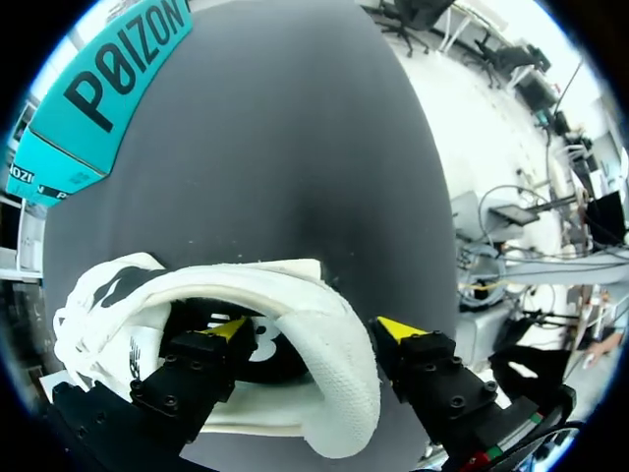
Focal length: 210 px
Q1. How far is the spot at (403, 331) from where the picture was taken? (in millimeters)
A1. roughly 86mm

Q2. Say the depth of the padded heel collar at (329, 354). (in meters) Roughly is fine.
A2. roughly 0.06m

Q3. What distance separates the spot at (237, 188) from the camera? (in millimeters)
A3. roughly 159mm

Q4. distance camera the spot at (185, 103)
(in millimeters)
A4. roughly 167mm

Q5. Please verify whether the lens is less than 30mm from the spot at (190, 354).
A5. nope

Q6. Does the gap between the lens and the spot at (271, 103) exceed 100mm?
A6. yep

